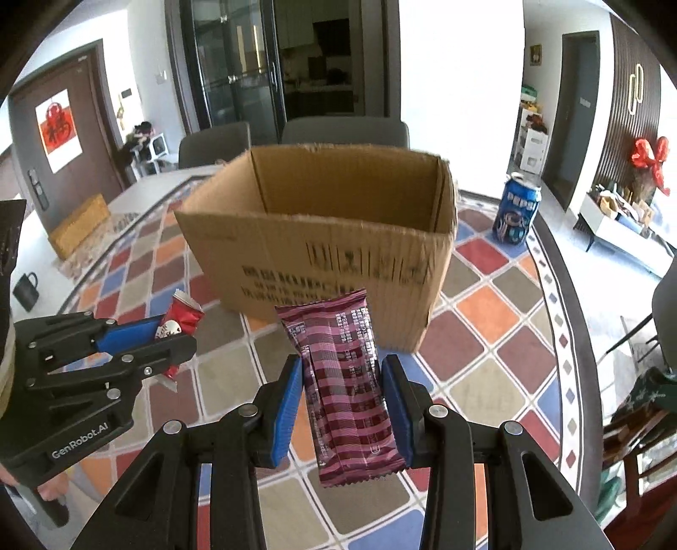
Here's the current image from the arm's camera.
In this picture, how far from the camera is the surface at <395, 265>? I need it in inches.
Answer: 6.5 in
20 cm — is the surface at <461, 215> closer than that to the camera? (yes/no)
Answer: no
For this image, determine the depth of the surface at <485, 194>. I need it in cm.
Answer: 49.1 cm
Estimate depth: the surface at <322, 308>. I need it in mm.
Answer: 125 mm
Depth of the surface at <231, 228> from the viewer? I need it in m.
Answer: 0.185 m
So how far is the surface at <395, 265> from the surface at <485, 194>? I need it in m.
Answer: 0.476 m
